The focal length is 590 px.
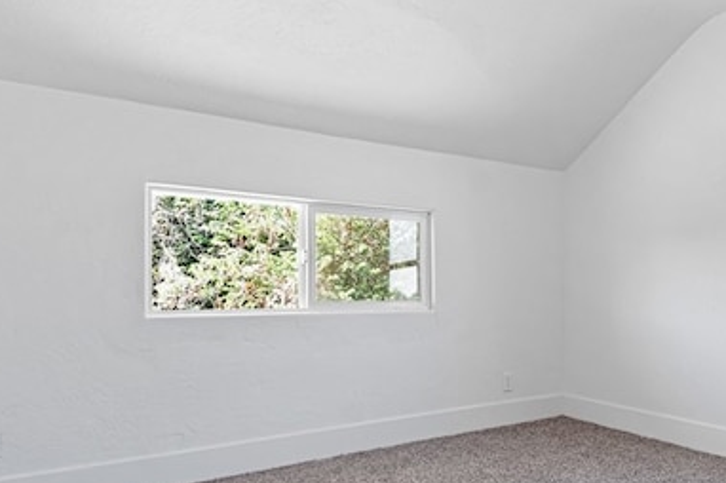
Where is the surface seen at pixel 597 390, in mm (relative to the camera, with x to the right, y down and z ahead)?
(1704, 1082, 4030)

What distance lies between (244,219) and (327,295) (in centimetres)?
66

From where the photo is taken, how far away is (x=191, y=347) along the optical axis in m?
3.22

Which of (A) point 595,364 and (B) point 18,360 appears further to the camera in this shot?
(A) point 595,364

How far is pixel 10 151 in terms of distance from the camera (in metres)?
2.95

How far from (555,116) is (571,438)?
6.98 ft

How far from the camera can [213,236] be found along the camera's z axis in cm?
343

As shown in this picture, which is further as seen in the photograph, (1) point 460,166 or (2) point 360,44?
(1) point 460,166

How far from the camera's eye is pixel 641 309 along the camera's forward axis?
147 inches

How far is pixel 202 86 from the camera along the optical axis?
3143 millimetres

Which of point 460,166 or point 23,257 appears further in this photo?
point 460,166

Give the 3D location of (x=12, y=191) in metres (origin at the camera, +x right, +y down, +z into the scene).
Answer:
(-1.51, -0.20, 2.93)

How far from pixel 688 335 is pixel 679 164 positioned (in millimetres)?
1082

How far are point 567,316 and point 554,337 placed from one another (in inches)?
7.6

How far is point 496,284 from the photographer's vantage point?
4194 millimetres

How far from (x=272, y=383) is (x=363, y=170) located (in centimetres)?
139

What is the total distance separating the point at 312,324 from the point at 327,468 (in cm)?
82

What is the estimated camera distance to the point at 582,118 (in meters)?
3.95

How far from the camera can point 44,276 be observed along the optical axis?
296cm

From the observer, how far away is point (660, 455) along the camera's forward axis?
124 inches

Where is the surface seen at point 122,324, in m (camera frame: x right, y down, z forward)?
(-1.14, 0.41, 3.08)
